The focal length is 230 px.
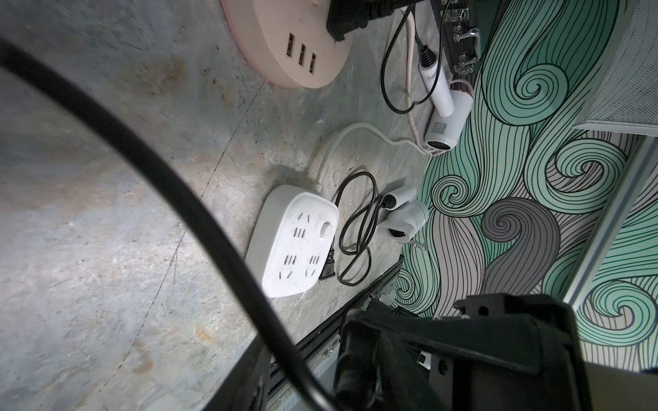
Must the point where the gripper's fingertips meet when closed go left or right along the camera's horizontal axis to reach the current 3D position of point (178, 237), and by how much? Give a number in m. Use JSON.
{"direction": "left", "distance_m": 0.099}

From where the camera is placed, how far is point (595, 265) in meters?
0.529

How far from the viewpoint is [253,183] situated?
0.628 ft

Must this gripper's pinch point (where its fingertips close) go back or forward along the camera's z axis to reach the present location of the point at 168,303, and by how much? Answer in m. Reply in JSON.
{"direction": "forward", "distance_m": 0.068}

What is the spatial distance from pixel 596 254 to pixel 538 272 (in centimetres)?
11.6

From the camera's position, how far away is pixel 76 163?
0.353 ft

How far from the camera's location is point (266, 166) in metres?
0.197

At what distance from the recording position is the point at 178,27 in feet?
0.404

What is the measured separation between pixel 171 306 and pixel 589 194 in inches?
32.91

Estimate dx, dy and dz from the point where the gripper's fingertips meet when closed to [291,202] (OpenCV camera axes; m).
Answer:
(-0.028, -0.056, 0.097)

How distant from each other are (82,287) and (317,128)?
20.4cm

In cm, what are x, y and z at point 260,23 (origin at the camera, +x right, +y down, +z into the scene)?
(-3.5, -9.8, 12.9)

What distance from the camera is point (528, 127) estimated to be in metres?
0.600

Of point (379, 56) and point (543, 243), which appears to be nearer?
point (379, 56)

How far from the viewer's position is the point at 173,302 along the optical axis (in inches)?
6.51

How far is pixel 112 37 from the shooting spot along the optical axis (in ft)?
0.346

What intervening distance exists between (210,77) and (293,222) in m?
0.113

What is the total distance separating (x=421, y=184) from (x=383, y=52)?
52.5 centimetres

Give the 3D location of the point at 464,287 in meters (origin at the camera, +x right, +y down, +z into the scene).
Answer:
(0.428, 0.221, 0.701)

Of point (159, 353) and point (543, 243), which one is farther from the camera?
point (543, 243)

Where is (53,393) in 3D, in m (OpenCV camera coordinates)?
(-0.148, 0.094, 0.125)

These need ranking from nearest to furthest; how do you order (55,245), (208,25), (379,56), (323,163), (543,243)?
1. (55,245)
2. (208,25)
3. (323,163)
4. (379,56)
5. (543,243)

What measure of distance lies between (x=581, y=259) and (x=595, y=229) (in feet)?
0.235

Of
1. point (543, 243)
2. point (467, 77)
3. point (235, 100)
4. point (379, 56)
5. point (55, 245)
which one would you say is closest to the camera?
point (55, 245)

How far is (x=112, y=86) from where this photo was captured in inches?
4.32

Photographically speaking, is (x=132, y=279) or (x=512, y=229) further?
(x=512, y=229)

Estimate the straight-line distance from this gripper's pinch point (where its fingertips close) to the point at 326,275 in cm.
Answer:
21.9
